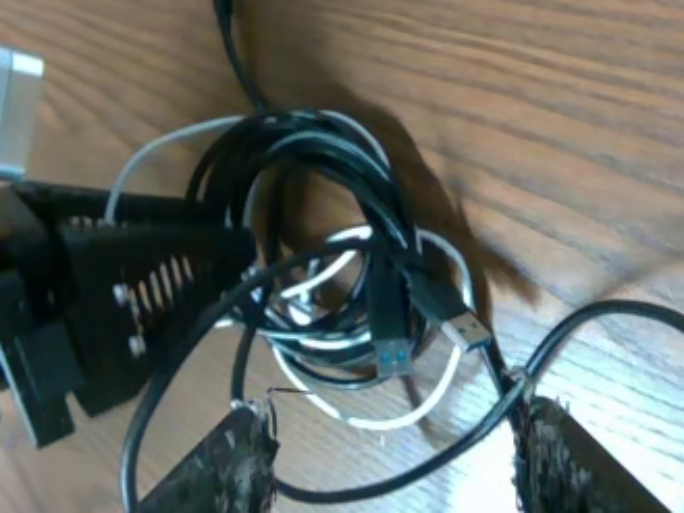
* **distance camera to the spot at (80, 389):** 23.7 centimeters
* **the spot at (564, 445) depth value:** 7.8 centimeters
* **the spot at (5, 208) depth (from camera):** 25.8 centimeters
* **depth reading for the spot at (630, 34):** 21.2 centimeters
* **sensor-to-spot at (468, 227) distance:** 25.2 centimeters
* **the spot at (335, 17) z distance from camera:** 28.5 centimeters
